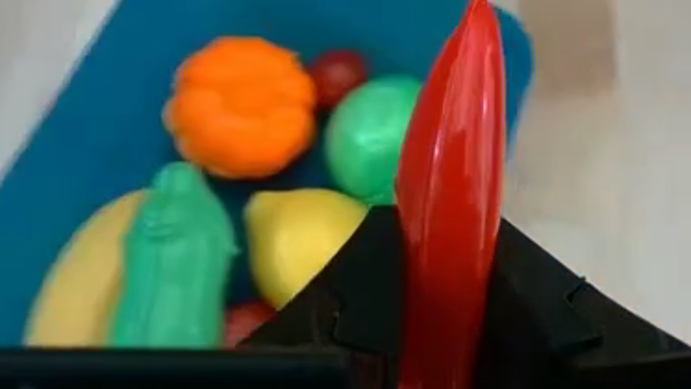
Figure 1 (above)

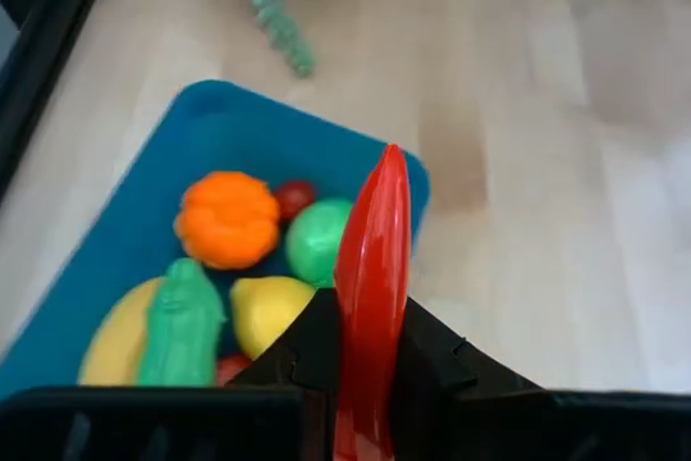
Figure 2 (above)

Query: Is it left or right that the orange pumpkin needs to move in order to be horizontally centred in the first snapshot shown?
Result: right
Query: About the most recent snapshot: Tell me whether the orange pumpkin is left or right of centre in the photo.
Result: left
